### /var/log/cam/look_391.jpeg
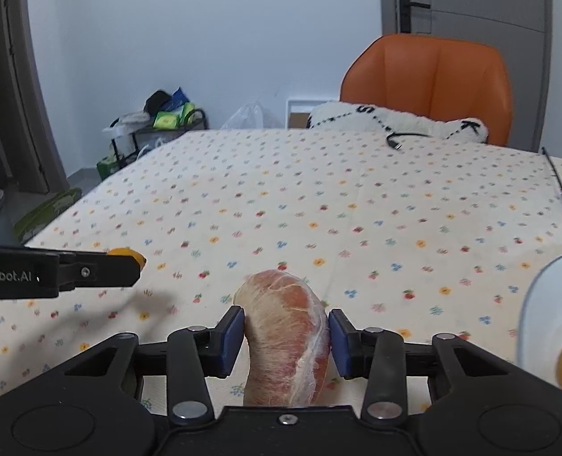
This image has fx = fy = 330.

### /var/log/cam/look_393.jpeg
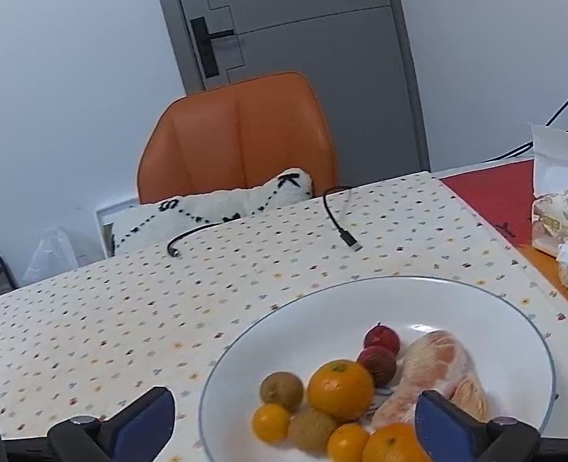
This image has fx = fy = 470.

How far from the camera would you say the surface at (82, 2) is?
Somewhere near 1.527 m.

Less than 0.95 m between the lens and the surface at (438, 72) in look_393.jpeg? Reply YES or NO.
NO

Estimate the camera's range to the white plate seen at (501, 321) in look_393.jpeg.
Approximately 0.271 m.

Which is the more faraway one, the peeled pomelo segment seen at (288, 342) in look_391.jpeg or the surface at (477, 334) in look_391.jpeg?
The surface at (477, 334) in look_391.jpeg, it's more distant.

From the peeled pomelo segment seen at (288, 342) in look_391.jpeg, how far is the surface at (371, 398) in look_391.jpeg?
Looks like 0.056 m.

